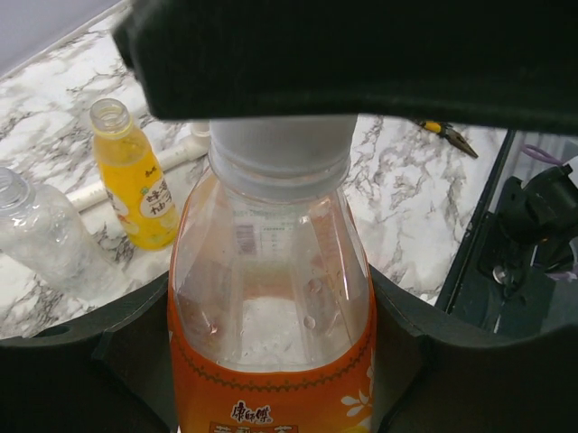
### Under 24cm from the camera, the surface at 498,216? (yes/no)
no

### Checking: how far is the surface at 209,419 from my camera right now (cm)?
9.1cm

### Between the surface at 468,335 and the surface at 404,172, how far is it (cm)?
53.0cm

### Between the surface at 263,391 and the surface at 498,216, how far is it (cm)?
57.7cm

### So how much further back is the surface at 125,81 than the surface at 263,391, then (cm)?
47.6cm

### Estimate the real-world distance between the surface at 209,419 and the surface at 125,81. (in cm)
59.6cm

